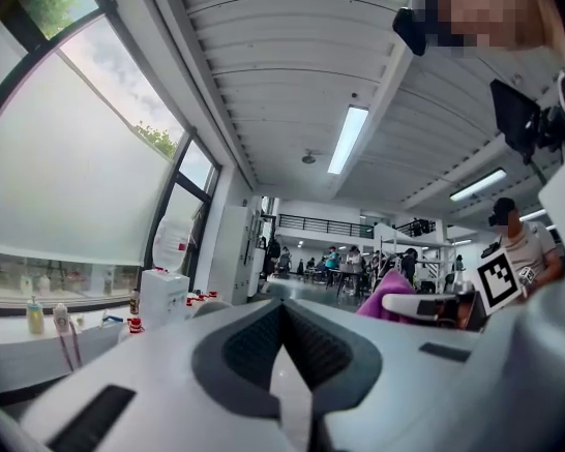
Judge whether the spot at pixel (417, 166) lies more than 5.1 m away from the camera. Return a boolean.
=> False
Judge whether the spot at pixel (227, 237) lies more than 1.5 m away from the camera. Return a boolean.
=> True
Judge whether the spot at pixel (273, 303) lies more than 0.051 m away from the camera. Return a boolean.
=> True
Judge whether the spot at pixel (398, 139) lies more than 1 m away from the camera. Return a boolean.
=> True
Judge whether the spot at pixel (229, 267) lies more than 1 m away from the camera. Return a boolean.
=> True
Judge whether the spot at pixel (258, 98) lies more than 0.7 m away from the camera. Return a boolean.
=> True
